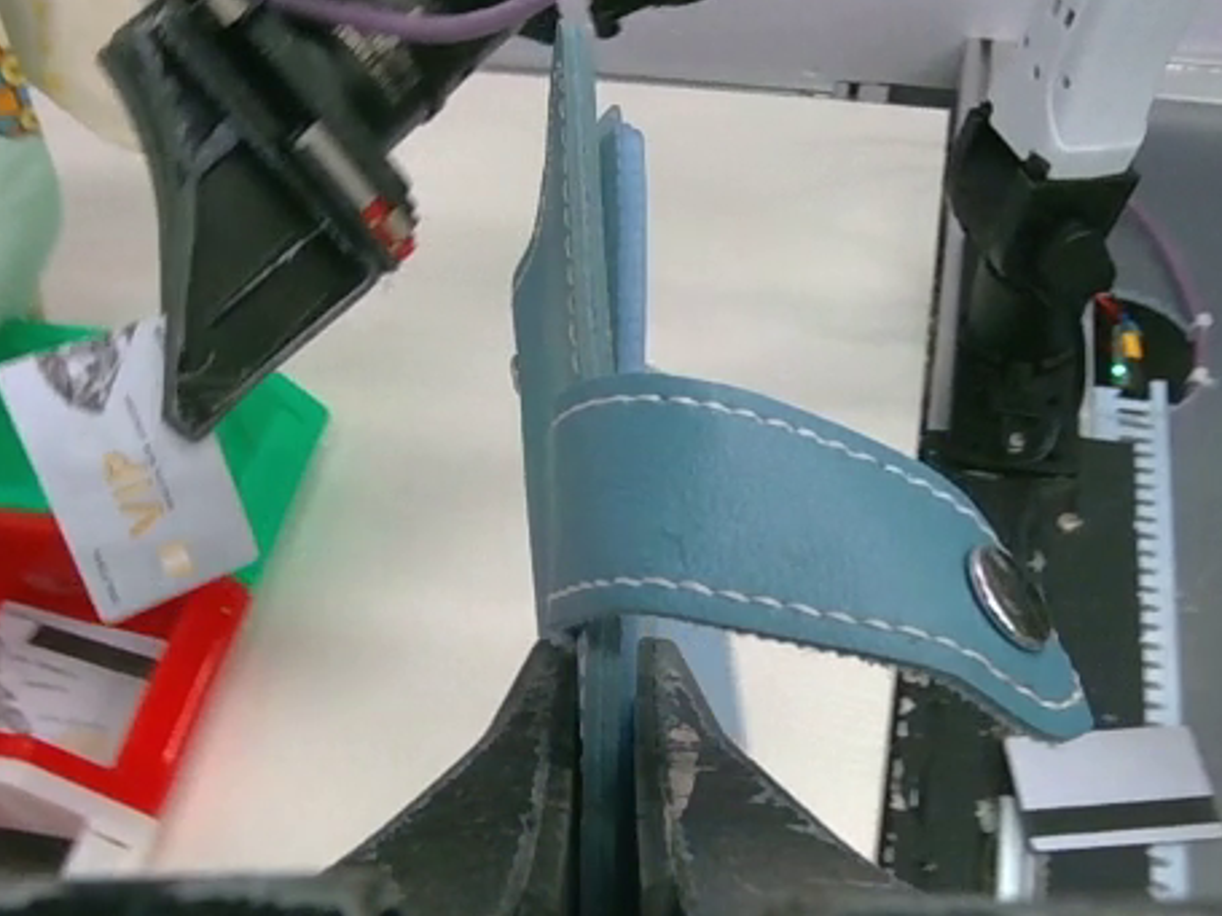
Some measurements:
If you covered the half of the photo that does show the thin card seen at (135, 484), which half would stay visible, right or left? Right
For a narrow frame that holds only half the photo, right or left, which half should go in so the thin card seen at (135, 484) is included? Left
